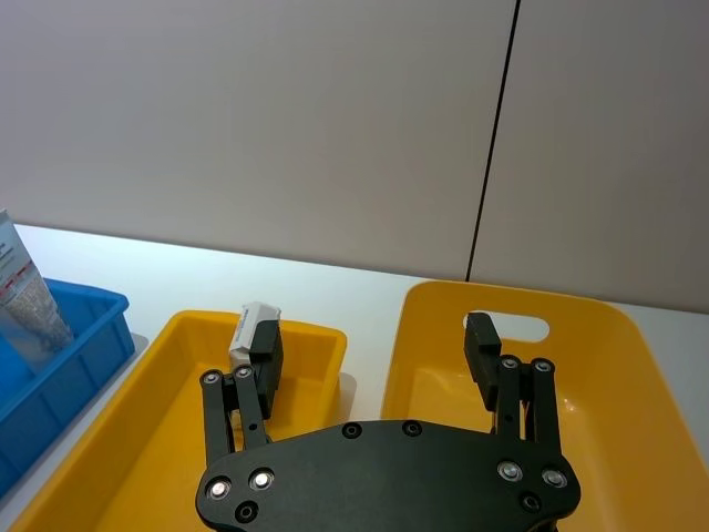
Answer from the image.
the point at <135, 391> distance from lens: 37.0 cm
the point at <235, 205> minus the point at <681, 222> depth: 12.9 cm
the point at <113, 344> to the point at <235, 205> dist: 23.9 cm
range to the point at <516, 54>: 41.0 cm
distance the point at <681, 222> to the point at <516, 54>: 26.4 cm
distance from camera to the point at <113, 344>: 45.6 cm
